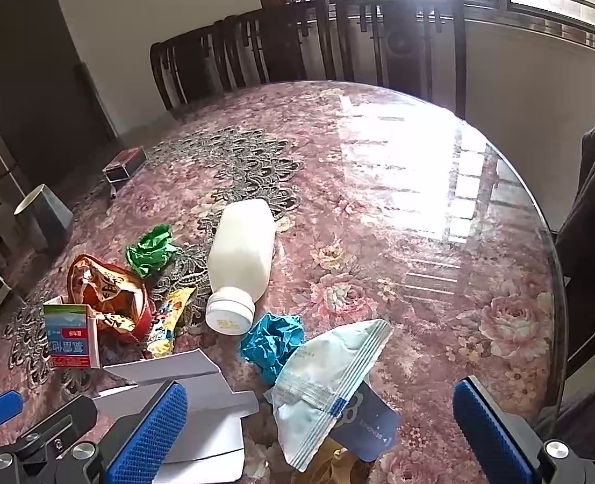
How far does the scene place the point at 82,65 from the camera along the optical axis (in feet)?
4.481

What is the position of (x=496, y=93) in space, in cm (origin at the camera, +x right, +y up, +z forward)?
(61.7, 50.2, 84.0)

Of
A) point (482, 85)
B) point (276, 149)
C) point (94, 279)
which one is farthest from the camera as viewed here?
point (482, 85)

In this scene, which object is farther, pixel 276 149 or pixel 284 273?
pixel 276 149

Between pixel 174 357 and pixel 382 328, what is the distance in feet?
0.436

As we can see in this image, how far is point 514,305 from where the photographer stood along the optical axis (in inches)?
9.56

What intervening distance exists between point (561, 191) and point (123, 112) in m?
2.085

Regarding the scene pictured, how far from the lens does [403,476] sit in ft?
0.562

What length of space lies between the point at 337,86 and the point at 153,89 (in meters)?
1.078

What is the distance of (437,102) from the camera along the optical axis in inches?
37.36

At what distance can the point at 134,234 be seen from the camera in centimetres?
44.7

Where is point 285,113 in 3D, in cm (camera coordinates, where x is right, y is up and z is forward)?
(-2.6, 26.4, 64.0)

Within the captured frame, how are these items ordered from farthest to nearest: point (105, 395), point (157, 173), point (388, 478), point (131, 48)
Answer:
point (131, 48) > point (157, 173) > point (105, 395) > point (388, 478)

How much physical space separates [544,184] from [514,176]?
86.9 centimetres

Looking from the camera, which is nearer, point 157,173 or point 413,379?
point 413,379

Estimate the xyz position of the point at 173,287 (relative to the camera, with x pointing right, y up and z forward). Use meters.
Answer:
(-0.139, -0.047, 0.348)

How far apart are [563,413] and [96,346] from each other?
1.757 feet

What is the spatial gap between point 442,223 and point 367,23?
875 millimetres

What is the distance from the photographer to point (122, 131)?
1.665 metres

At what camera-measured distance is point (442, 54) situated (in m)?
0.841

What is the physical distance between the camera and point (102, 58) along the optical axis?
4.356 feet

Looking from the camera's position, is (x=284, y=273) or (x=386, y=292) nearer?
(x=386, y=292)

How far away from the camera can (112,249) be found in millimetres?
437
